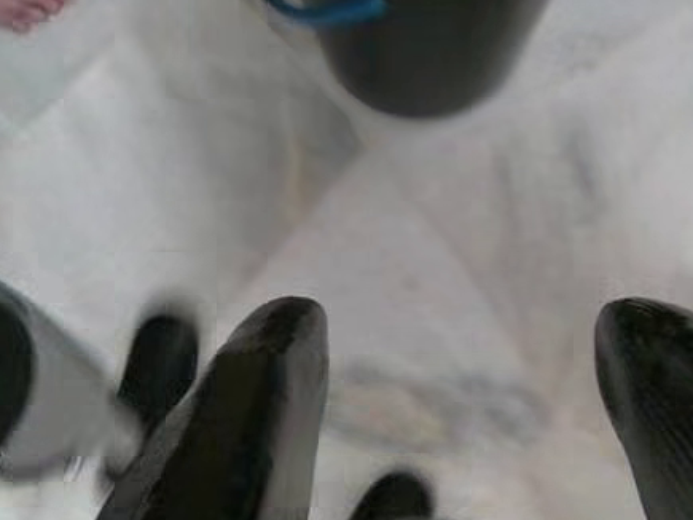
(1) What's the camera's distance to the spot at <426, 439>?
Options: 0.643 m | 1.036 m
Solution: 0.643 m
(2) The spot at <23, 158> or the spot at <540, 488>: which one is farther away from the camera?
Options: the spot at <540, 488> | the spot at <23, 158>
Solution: the spot at <23, 158>
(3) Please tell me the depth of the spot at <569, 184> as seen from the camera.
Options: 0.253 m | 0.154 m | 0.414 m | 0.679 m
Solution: 0.679 m
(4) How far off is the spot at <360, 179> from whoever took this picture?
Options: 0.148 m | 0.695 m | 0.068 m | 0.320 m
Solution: 0.695 m
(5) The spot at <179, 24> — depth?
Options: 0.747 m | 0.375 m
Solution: 0.747 m
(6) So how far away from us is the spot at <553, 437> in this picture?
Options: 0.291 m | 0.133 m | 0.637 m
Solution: 0.637 m
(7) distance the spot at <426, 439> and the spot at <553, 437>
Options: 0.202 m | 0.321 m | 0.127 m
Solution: 0.127 m
